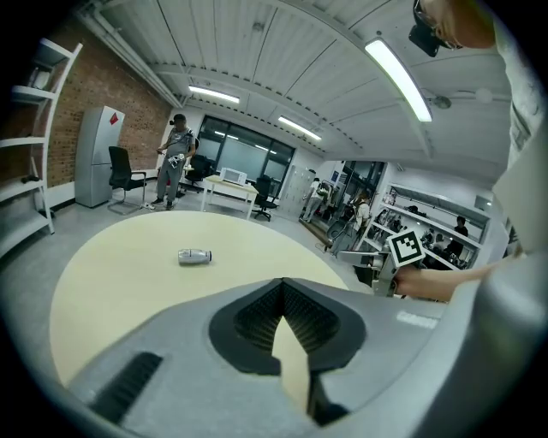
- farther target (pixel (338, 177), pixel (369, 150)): pixel (338, 177)
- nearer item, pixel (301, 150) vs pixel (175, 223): pixel (175, 223)
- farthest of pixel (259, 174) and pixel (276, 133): pixel (259, 174)
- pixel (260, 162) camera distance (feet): 15.0
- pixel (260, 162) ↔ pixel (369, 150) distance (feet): 11.8
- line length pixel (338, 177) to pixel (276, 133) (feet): 10.2
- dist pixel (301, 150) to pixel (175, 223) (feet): 16.6
